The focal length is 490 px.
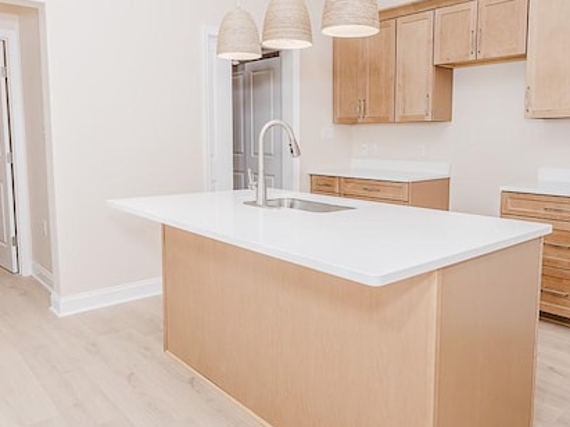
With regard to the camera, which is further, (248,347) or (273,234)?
(248,347)

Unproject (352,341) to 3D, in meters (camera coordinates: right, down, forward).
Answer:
(0.24, 0.44, 1.73)

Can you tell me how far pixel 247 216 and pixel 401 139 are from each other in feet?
9.49

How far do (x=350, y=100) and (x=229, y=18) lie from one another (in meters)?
2.51

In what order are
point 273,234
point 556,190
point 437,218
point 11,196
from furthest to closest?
point 11,196, point 556,190, point 437,218, point 273,234

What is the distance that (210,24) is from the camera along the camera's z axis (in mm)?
3914

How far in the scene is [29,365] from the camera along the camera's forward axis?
2786mm

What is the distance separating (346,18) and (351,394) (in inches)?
55.4

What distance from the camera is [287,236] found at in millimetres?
1717

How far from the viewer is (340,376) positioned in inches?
70.5

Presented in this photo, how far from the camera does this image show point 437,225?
1914 mm

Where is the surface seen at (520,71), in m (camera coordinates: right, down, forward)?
(1.81, -1.09, 3.64)

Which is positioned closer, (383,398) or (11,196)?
(383,398)

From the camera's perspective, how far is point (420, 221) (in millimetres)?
2007

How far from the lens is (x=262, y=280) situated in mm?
2086

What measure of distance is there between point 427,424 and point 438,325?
315mm

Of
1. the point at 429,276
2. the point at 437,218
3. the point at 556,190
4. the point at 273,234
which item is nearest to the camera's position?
the point at 429,276

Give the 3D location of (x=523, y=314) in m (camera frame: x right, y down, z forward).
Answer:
(0.90, 0.38, 1.84)

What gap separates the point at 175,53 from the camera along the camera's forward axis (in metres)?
3.77

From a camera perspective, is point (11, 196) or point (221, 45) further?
point (11, 196)

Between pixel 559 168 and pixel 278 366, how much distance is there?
8.74 feet

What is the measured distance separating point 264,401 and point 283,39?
158cm

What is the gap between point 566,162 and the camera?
136 inches
